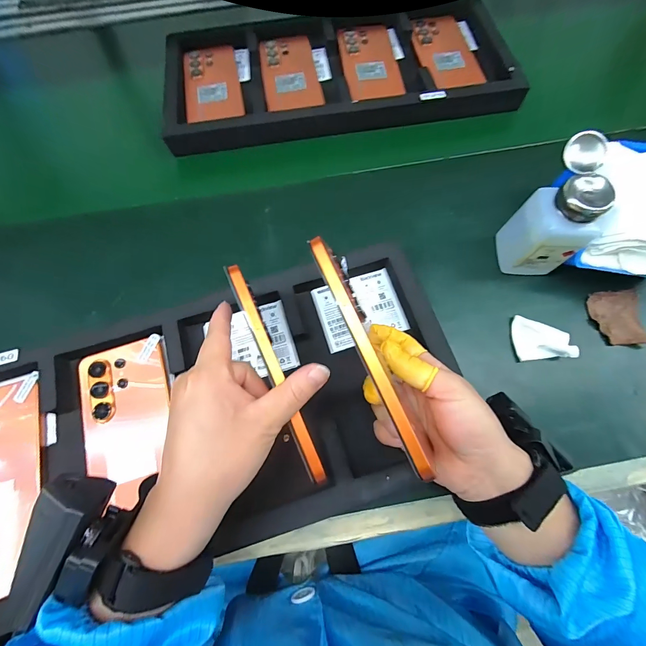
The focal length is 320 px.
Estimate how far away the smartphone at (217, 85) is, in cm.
45.7
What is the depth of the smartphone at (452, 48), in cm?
47.0
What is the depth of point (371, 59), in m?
0.454
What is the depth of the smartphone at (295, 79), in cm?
46.2
